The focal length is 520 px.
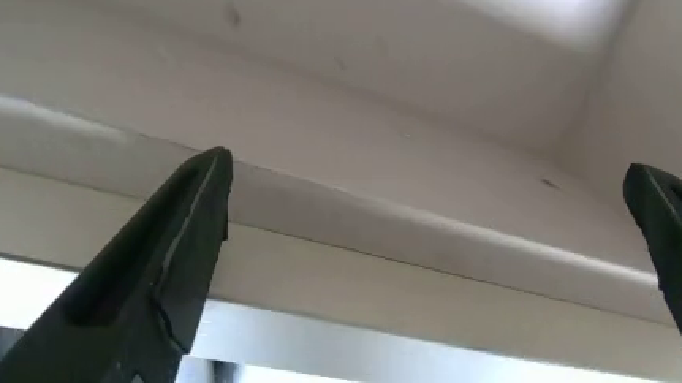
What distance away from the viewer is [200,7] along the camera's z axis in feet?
0.82

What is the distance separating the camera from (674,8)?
0.702 ft

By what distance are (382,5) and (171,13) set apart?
0.327 ft

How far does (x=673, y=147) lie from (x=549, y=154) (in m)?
0.08

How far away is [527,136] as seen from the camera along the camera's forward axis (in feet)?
0.93

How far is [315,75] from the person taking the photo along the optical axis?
0.877 feet

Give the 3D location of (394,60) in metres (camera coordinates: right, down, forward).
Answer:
(0.029, -0.068, 0.268)

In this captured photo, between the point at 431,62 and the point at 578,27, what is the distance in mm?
81

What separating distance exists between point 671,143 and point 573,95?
0.257 feet

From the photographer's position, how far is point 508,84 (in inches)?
10.90

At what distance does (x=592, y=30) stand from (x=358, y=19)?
0.406 feet

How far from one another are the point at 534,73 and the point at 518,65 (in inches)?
0.41

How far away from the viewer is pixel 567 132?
276 mm

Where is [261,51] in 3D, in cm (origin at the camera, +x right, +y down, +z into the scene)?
(-3.8, -6.9, 26.1)

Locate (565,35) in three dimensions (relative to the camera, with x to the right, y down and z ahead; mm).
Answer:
(120, -84, 266)

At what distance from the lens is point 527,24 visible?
0.26 metres

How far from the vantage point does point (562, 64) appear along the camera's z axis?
0.892 ft

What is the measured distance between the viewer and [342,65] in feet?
0.88
